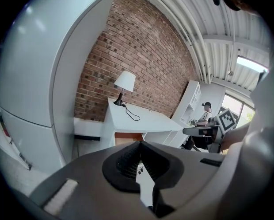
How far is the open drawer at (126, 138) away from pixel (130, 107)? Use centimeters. 40.3 centimeters.
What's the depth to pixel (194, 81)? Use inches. 56.0 inches.
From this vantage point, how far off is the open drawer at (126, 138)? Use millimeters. 645 millimeters.
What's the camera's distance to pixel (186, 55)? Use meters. 1.170 meters.
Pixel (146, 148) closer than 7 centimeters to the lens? No.
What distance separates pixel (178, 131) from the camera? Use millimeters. 1092 millimeters.
